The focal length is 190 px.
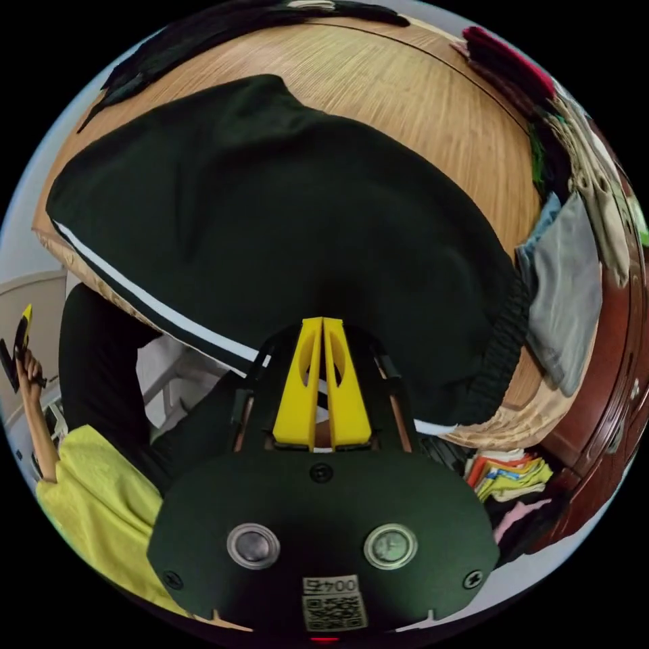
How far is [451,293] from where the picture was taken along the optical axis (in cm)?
16.7

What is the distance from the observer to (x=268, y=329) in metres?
0.177

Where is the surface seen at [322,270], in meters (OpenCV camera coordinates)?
(-0.004, -0.055, 0.170)

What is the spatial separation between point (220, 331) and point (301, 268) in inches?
4.07

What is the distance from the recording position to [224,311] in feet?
0.573

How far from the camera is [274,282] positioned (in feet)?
0.564

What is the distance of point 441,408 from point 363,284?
158mm

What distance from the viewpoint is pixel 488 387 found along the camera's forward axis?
6.51 inches

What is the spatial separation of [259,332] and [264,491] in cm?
15.2

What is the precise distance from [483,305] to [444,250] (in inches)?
3.12

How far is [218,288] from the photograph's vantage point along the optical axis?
17.3 cm

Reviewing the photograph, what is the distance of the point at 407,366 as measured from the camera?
0.579ft

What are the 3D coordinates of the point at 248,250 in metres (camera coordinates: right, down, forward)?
(-0.077, -0.079, 0.168)

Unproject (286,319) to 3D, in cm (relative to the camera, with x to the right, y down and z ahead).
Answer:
(-3.7, -1.0, 17.5)

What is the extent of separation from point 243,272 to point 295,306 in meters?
0.064

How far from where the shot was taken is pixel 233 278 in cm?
17.2

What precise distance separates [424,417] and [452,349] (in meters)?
0.079

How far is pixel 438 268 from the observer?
164 millimetres
